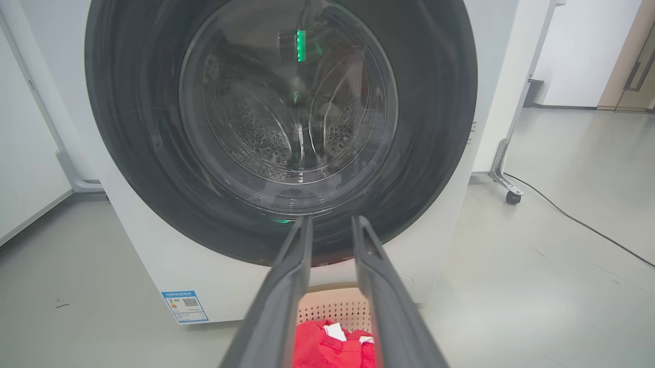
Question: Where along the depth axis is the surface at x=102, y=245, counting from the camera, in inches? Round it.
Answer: 30 inches

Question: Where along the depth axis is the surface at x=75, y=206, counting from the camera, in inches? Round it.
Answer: 37 inches

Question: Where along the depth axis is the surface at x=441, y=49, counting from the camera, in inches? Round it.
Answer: 11 inches

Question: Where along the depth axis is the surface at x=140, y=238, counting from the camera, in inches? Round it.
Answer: 16 inches

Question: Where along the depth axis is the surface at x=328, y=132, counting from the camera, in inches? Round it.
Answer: 16 inches

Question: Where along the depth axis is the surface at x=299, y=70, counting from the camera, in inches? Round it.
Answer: 13 inches

